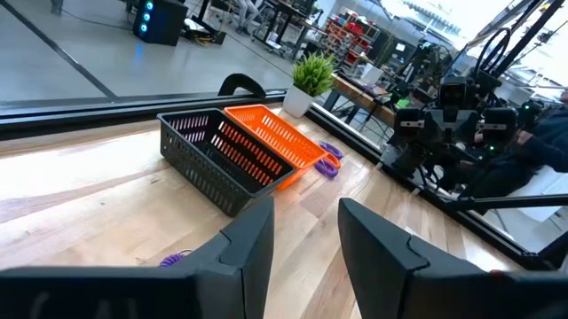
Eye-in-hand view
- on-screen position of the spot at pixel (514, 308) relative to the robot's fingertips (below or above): below
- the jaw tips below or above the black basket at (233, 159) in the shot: below
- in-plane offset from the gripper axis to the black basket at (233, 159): left: 9 cm, then down: 9 cm
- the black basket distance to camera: 43 cm
